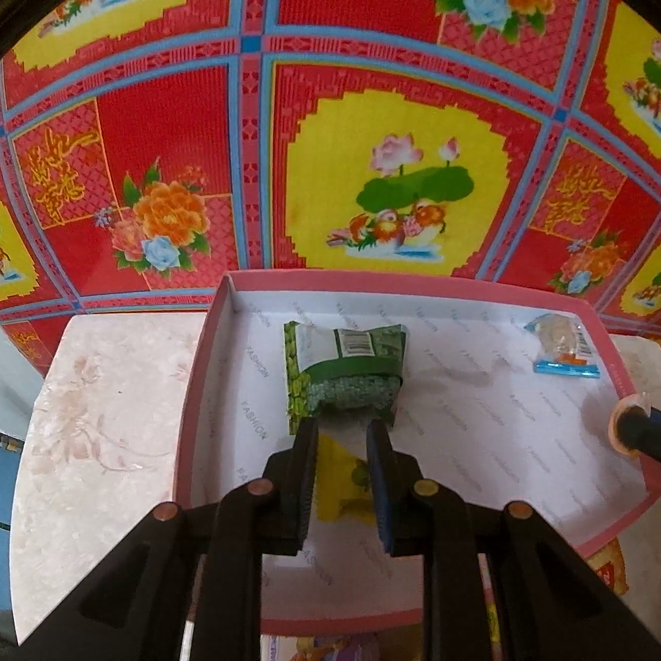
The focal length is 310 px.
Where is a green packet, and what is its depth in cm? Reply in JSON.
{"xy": [334, 370], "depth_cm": 13.5}
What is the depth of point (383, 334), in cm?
15.2
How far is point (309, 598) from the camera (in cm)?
10.1
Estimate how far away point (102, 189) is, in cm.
11.0
